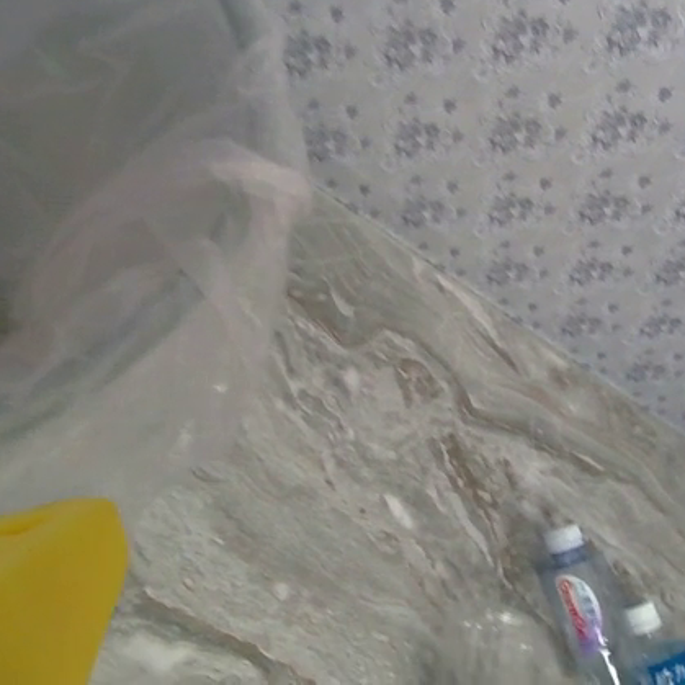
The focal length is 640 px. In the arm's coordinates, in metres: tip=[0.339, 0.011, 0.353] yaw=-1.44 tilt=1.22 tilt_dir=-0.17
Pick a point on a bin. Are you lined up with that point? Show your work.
Bin: pixel (49, 146)
Where the gripper would land if lowered vertically: below the image
Offset right in the image ≈ -0.082 m
Offset up in the image ≈ 0.190 m
Image right, in the arm's axes = (cos(yaw), sin(yaw)) = (cos(-1.44), sin(-1.44)) = (0.130, -0.991)
Image up, in the arm's axes = (-sin(yaw), cos(yaw)) = (0.991, 0.130)
Move = offset right * image right + offset up * image up = -0.082 * (0.130, -0.991) + 0.190 * (0.991, 0.130) = (0.178, 0.106) m
Target = tip + move = (0.339, 0.011) + (0.178, 0.106) = (0.517, 0.117) m
Length of the move = sqrt(0.178^2 + 0.106^2) = 0.207 m
Lined up (within 0.02 m)? 0.207 >= 0.02, so no
